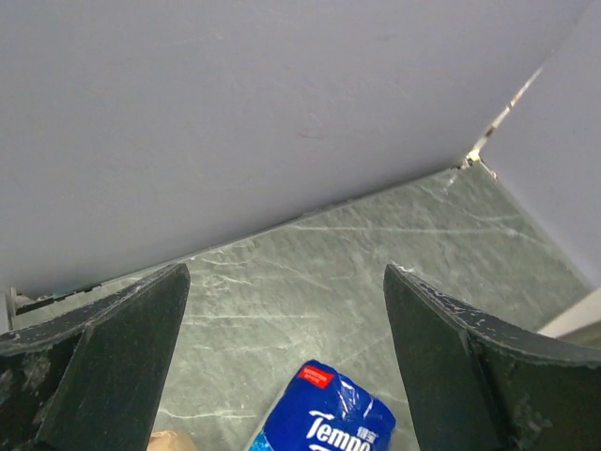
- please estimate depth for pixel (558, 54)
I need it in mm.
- 505 millimeters
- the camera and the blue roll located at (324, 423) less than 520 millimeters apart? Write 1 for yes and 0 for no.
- 1
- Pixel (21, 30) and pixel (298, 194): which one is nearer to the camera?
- pixel (21, 30)
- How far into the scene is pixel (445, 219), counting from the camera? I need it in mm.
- 563 millimeters
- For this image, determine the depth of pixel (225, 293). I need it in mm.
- 445 millimeters
